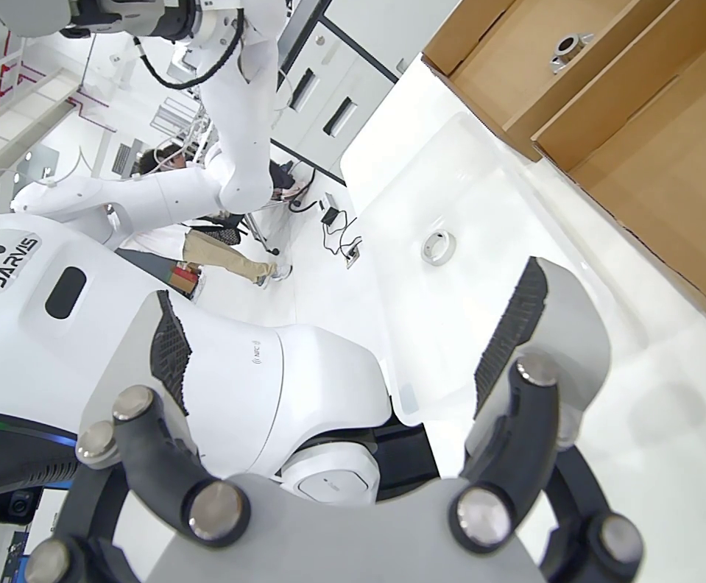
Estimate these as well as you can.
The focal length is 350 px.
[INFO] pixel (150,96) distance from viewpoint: 591 cm
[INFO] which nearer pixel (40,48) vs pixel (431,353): Pixel (431,353)
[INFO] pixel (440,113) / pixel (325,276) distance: 160 cm
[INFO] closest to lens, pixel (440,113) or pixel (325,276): Pixel (440,113)
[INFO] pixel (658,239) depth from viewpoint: 28 cm
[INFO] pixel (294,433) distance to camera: 47 cm
